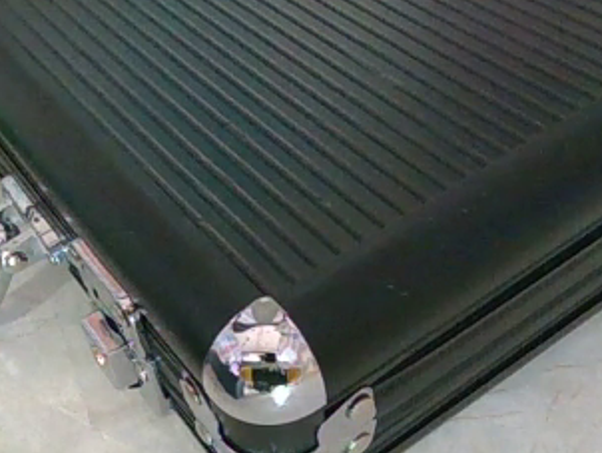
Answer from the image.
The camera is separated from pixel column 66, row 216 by 16.2 centimeters.
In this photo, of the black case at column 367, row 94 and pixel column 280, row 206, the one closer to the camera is pixel column 280, row 206.
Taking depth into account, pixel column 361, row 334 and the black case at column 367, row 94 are 5.7 centimeters apart.
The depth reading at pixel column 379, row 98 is 16.4 centimeters.
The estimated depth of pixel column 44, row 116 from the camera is 17.1 centimeters.
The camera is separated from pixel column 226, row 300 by 13.0 centimeters.
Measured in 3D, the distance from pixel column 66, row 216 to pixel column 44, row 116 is 2.5 centimeters.
